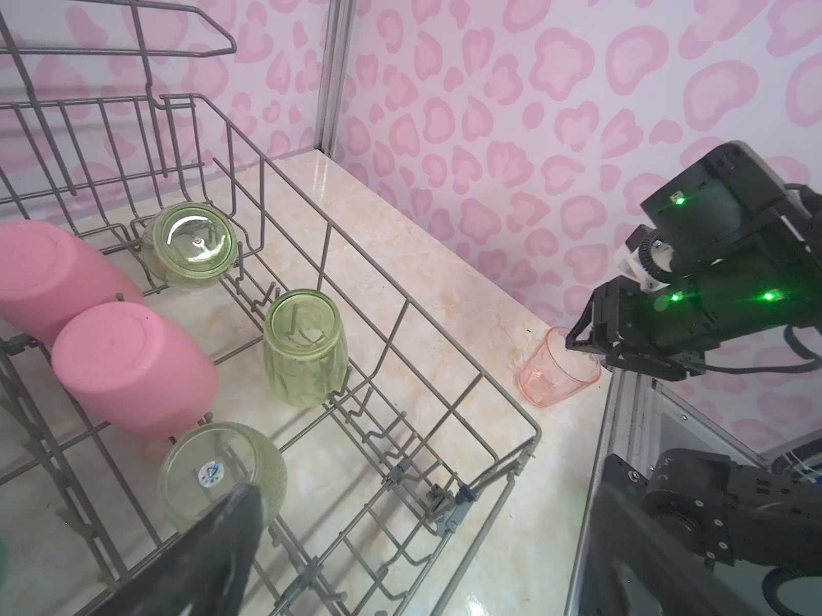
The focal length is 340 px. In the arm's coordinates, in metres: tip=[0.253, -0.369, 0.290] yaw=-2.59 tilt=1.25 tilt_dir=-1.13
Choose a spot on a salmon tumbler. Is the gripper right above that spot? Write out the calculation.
Salmon tumbler: at (559, 368)
Where the gripper would land: (305, 613)
Error right in the picture ≈ 0.256 m
Error up in the picture ≈ 0.223 m
Picture right, in the arm's axes = (cos(yaw), sin(yaw)) = (cos(-2.59), sin(-2.59)) = (-0.852, -0.524)
Picture up, in the arm's axes = (-sin(yaw), cos(yaw)) = (0.524, -0.852)
Move = error right × picture right + error up × picture up = 0.256 × (-0.852, -0.524) + 0.223 × (0.524, -0.852) = (-0.101, -0.324) m
New position = tip + move = (0.253, -0.369) + (-0.101, -0.324) = (0.152, -0.693) m
Distance to move = √((-0.101)² + (-0.324)²) = 0.339 m
Lined up (within 0.02 m)? 0.339 ≥ 0.02, so no
